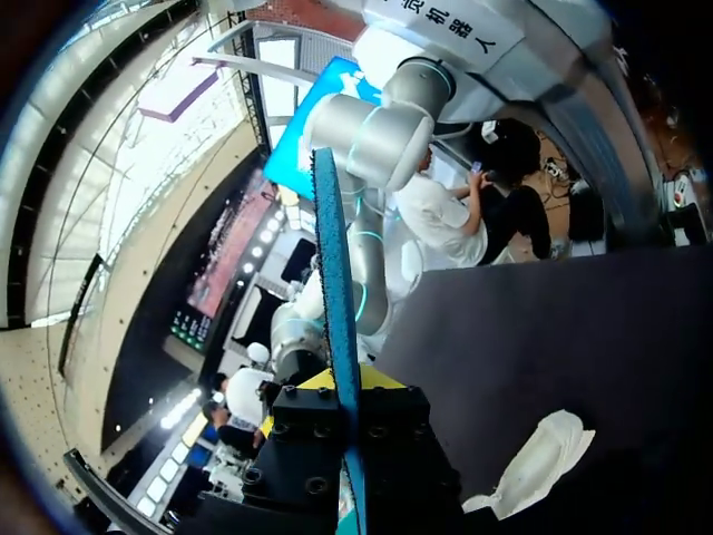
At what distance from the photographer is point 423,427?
6.6 cm

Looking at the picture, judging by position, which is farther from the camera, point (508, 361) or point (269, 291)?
point (269, 291)

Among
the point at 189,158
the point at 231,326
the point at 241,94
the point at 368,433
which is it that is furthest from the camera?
the point at 231,326

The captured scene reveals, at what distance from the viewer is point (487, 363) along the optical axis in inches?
17.68

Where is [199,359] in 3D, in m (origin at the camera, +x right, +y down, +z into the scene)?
(-4.106, 2.306, 4.997)

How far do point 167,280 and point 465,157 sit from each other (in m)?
6.162

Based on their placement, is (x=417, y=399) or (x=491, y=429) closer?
(x=417, y=399)

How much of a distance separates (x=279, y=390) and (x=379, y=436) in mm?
233

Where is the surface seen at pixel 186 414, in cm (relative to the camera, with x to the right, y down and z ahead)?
(-437.8, 368.9, 415.2)

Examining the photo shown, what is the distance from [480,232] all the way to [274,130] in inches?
152.08

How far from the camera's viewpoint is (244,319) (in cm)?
553.8

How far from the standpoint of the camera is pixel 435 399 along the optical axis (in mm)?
543

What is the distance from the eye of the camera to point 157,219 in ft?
12.032

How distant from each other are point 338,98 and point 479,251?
40.03 inches

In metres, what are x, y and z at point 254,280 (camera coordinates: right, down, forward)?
(-2.568, 0.193, 5.705)

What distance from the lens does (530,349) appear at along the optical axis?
0.354m

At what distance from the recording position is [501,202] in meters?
0.993

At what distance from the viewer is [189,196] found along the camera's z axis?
4.232 metres

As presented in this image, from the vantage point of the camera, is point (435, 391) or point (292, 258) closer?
point (435, 391)

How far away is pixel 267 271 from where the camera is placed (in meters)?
5.828

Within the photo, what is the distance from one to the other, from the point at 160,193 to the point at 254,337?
165.28 inches

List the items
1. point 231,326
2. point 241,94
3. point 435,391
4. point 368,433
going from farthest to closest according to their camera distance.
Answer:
point 231,326 → point 241,94 → point 435,391 → point 368,433

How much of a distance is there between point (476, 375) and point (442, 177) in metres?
1.929
